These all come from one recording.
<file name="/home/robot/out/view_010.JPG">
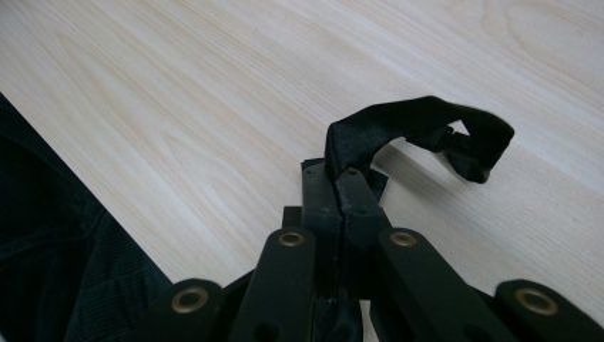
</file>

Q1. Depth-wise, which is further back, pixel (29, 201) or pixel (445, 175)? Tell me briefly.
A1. Pixel (29, 201) is further.

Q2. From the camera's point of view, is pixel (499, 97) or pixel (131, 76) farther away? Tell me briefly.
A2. Pixel (131, 76), by depth.

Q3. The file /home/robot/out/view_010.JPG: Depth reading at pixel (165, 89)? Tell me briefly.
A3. About 22.0cm from the camera.

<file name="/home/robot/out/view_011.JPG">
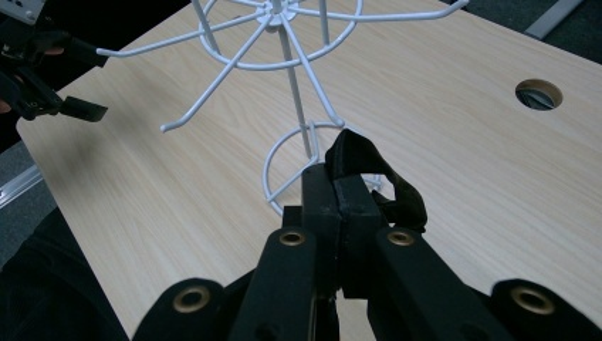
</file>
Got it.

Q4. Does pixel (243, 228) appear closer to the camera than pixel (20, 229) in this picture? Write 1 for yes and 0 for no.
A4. 1

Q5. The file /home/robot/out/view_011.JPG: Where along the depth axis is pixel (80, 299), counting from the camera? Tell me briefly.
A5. It's about 34.8cm away.

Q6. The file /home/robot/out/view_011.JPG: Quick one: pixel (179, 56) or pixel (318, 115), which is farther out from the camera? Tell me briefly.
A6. Probably pixel (179, 56).

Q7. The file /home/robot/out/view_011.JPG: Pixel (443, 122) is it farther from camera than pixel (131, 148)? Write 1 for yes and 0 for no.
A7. 0

